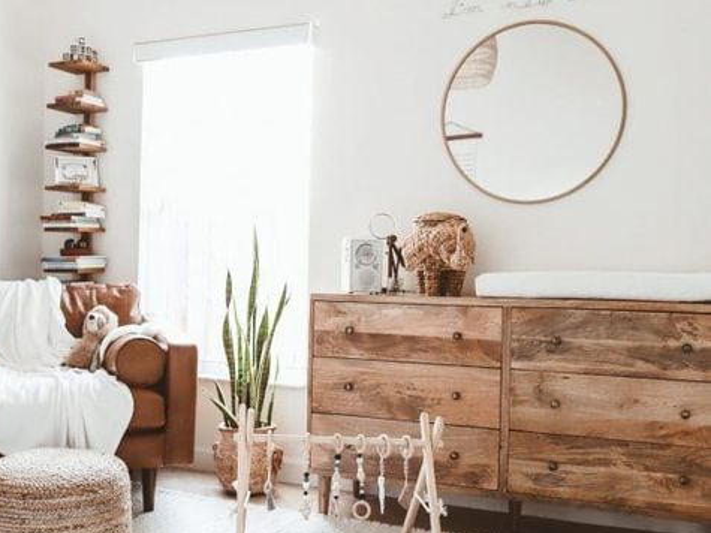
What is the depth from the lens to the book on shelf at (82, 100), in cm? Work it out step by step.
Edges: (53, 98), (106, 106)
Physical size parallel to the image plane ~ 25.7 cm
Size in pixels = sqrt((106 - 53)**2 + (106 - 98)**2) = 54 px
Focal length ~ 840 px
Distance from the camera = focal length * physical size / size in pixels = 840 * 25.7 / 54 = 399.8 cm
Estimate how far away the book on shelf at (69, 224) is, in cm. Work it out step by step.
Edges: (41, 223), (104, 223)
Physical size parallel to the image plane ~ 30.7 cm
Size in pixels = 104 - 41 = 63 px
Distance from the camera = focal length * physical size / size in pixels = 840 * 30.7 / 63 = 409.3 cm
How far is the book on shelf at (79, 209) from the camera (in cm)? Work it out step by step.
Edges: (55, 205), (104, 213)
Physical size parallel to the image plane ~ 24.4 cm
Size in pixels = sqrt((104 - 55)**2 + (213 - 205)**2) = 50 px
Distance from the camera = focal length * physical size / size in pixels = 840 * 24.4 / 50 = 409.9 cm
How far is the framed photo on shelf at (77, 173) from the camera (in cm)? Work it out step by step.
Edges: (48, 169), (99, 173)
Physical size parallel to the image plane ~ 25.0 cm
Size in pixels = sqrt((99 - 48)**2 + (173 - 169)**2) = 51 px
Distance from the camera = focal length * physical size / size in pixels = 840 * 25.0 / 51 = 411.8 cm
